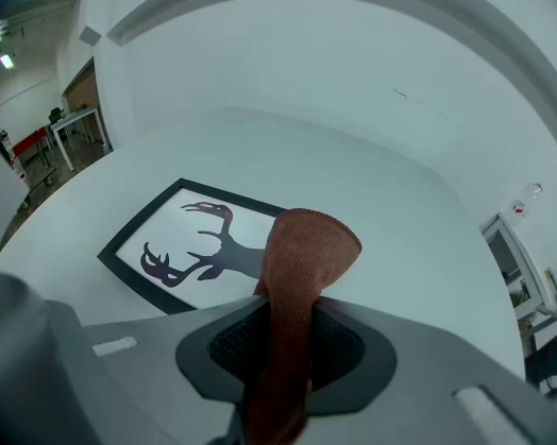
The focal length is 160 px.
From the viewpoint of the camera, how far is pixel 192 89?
0.745 metres

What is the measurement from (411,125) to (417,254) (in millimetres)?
629

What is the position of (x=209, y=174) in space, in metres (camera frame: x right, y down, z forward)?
(-0.112, -0.076, 0.246)

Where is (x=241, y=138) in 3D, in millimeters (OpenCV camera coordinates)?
(-94, -208, 370)

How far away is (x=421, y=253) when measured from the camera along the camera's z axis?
17.9 centimetres

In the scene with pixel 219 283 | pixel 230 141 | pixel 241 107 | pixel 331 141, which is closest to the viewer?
pixel 219 283

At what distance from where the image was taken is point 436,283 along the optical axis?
14.7cm

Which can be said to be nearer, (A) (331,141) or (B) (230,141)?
(B) (230,141)

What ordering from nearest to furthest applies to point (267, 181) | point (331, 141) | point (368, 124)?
point (267, 181)
point (331, 141)
point (368, 124)

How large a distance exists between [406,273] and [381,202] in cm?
13.9

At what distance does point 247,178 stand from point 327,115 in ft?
1.942

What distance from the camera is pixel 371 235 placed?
0.193 meters

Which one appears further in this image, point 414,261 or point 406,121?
point 406,121

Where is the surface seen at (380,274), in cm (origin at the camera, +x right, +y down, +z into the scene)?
(11.2, 5.9, 15.4)

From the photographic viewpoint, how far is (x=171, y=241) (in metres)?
0.157

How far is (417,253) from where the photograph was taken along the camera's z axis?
0.585 feet

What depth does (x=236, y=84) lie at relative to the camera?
0.650 meters

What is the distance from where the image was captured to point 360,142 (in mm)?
512

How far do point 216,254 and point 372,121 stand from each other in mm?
743

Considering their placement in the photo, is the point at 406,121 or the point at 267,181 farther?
the point at 406,121

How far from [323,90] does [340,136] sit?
0.787 feet

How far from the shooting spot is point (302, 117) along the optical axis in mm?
649

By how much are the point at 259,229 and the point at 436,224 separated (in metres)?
0.331
